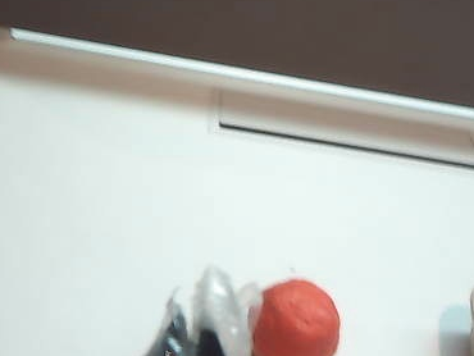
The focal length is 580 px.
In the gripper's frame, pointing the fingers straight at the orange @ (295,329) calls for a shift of 4.4 centimeters right and 27.5 centimeters down.
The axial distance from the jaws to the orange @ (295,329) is 23.3 centimeters.
